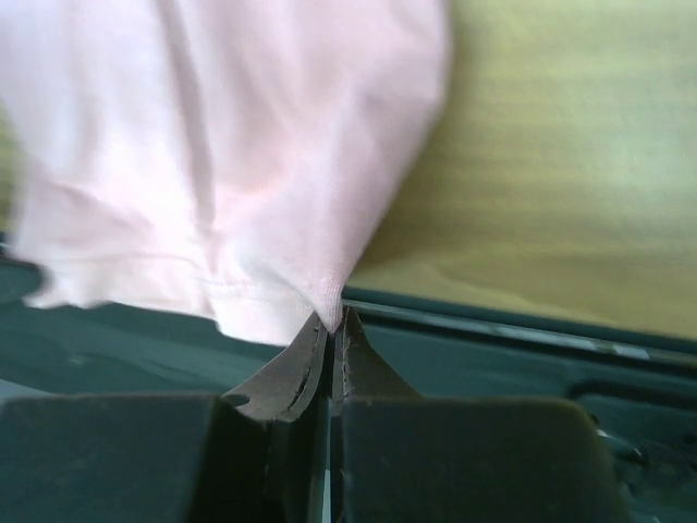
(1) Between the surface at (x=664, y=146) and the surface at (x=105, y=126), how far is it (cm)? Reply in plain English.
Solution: Going straight from the surface at (x=105, y=126) to the surface at (x=664, y=146) covers 23.6 centimetres.
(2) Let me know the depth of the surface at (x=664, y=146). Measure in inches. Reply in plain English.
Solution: In this image, the depth of the surface at (x=664, y=146) is roughly 5.8 inches.
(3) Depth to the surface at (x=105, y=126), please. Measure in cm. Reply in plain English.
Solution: Relative to the camera, the surface at (x=105, y=126) sits at a depth of 20.5 centimetres.
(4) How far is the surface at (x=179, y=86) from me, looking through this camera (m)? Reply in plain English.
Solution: Relative to the camera, the surface at (x=179, y=86) sits at a depth of 0.184 metres.
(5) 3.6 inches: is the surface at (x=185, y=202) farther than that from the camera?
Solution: Yes
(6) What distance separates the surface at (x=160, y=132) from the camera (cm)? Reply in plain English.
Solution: From the viewpoint of this photo, the surface at (x=160, y=132) is 19.5 centimetres away.
